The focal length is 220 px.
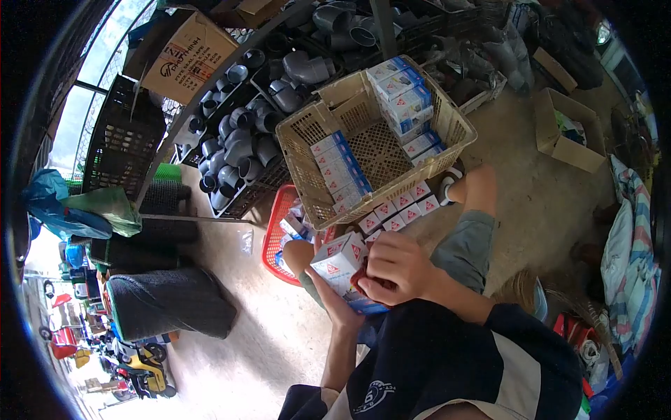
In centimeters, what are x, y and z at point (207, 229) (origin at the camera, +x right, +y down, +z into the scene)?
(-97.9, 11.7, 137.7)

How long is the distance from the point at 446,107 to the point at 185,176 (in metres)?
1.985

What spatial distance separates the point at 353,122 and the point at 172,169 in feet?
5.620

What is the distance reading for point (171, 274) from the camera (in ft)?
3.573

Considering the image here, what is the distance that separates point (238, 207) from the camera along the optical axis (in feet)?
3.539

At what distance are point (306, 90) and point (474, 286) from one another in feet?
3.208

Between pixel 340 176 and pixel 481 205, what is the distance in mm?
457

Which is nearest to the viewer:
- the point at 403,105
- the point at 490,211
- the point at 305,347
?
the point at 490,211

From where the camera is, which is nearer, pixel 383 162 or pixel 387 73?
pixel 387 73

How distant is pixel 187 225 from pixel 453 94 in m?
1.889

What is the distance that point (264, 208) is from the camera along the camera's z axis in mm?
1239

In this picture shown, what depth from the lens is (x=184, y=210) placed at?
1569 mm

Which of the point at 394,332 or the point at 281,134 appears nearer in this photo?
the point at 394,332

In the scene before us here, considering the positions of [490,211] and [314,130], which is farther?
[314,130]

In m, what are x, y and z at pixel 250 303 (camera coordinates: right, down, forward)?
(-0.605, 0.605, 1.274)

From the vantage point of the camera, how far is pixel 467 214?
1.624ft

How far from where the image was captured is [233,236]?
134.7cm

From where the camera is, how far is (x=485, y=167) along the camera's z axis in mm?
497

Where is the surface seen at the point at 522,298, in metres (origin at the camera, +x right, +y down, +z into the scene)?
(0.919, 0.422, 0.718)

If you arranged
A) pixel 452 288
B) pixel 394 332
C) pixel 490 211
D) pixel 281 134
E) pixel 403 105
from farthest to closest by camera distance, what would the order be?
pixel 281 134, pixel 403 105, pixel 490 211, pixel 394 332, pixel 452 288

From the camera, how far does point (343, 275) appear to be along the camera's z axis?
0.974ft

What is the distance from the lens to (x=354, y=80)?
585 mm

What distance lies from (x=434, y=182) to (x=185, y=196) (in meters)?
1.920
